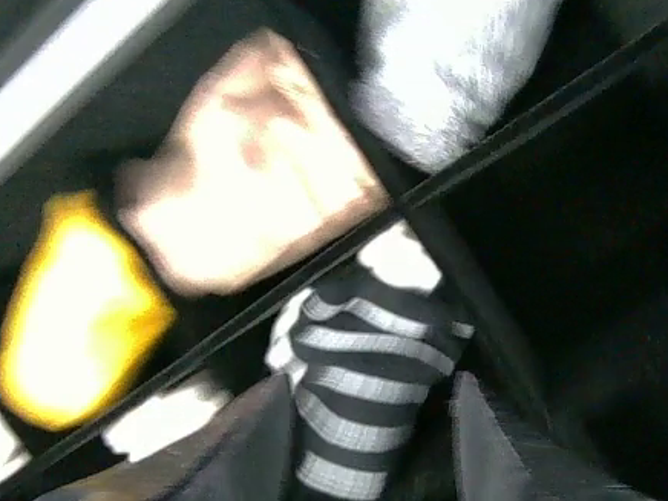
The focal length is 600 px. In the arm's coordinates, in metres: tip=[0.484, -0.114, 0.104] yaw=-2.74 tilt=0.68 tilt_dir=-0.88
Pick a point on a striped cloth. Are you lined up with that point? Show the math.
Striped cloth: at (362, 342)
Where the gripper would land if it went straight down: (412, 342)
Error right in the image ~ -0.016 m
Error up in the image ~ 0.000 m
Image right, in the arm's axes = (cos(yaw), sin(yaw)) = (cos(-2.74), sin(-2.74)) = (-0.920, -0.391)
Image up, in the arm's axes = (-sin(yaw), cos(yaw)) = (0.391, -0.920)
Move = error right * image right + error up * image up = -0.016 * (-0.920, -0.391) + 0.000 * (0.391, -0.920) = (0.015, 0.006) m
Goal = tip + move = (0.484, -0.114) + (0.015, 0.006) = (0.499, -0.108) m
Length of the move = sqrt(0.015**2 + 0.006**2) = 0.016 m
Lined up (within 0.02 m)? 0.016 < 0.02, so yes
